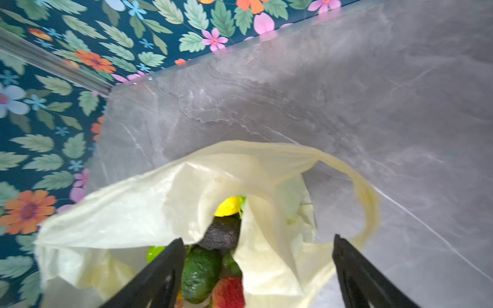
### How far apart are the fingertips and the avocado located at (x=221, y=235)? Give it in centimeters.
17.3 centimeters

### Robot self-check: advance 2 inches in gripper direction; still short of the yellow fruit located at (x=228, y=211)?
Yes

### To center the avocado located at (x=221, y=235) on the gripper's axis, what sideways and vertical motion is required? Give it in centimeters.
Left: 4.9 centimeters, then down: 12.7 centimeters

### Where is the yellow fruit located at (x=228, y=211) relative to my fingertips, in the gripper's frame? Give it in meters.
Left: 0.039 meters, then down: 0.100 meters, then forward: 0.123 meters

